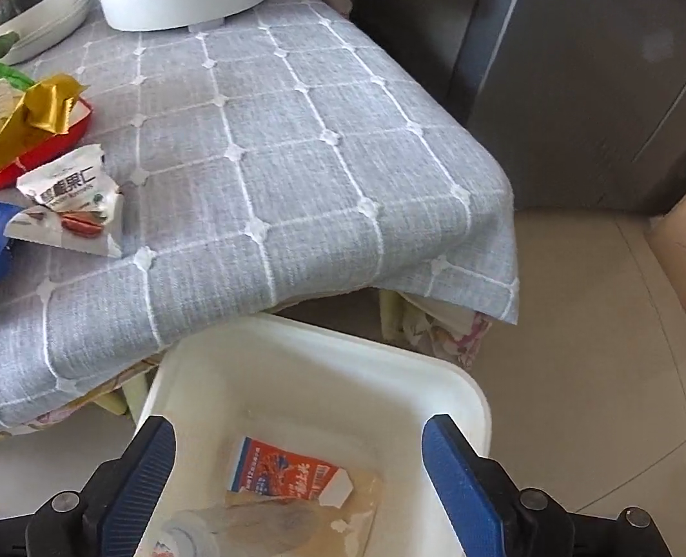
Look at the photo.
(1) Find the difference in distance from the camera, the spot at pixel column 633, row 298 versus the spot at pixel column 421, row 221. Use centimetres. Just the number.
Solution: 42.6
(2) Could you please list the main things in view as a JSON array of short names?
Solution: ["table", "tablecloth", "snack packets", "bin", "discarded packaging", "clear plastic bottle", "tiled floor", "gripper fingers"]
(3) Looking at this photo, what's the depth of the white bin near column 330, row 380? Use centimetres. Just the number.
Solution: 30.3
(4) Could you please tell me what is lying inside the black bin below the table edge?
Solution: The bin is actually white, and it holds a clear plastic bottle and some discarded packaging.
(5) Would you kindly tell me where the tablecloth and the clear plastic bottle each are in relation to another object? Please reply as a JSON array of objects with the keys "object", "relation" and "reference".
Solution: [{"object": "tablecloth", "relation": "on", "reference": "table"}, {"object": "clear plastic bottle", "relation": "in", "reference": "bin"}]
